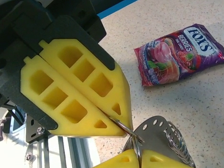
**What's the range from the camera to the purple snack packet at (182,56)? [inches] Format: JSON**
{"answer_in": 13.3}

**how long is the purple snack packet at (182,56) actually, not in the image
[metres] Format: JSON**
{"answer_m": 0.160}

